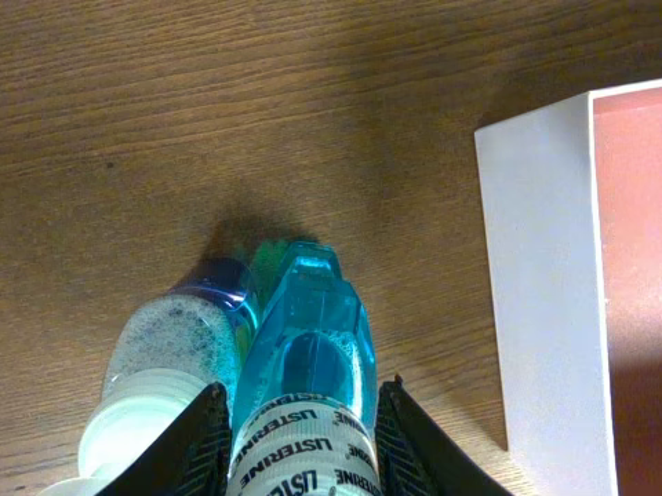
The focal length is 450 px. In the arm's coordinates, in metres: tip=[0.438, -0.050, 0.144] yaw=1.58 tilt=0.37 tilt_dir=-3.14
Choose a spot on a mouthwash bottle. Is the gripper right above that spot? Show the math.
Mouthwash bottle: pixel (304, 407)
Spot straight below the gripper: (302, 407)
Gap right in the picture ≈ 0.000 m
Gap up in the picture ≈ 0.002 m
Picture right, in the arm's axes = (cos(yaw), sin(yaw)) = (cos(1.58), sin(1.58)) = (-0.009, 1.000)
Picture up, in the arm's axes = (-sin(yaw), cos(yaw)) = (-1.000, -0.009)
Move = gap right * picture right + gap up * picture up = 0.000 * (-0.009, 1.000) + 0.002 * (-1.000, -0.009) = (-0.002, 0.000) m
New position = tip + move = (0.438, -0.050) + (-0.002, 0.000) = (0.436, -0.050) m
Length of the move = sqrt((-0.002)^2 + 0.000^2) = 0.002 m
Lined up (within 0.02 m)? 0.002 < 0.02, so yes
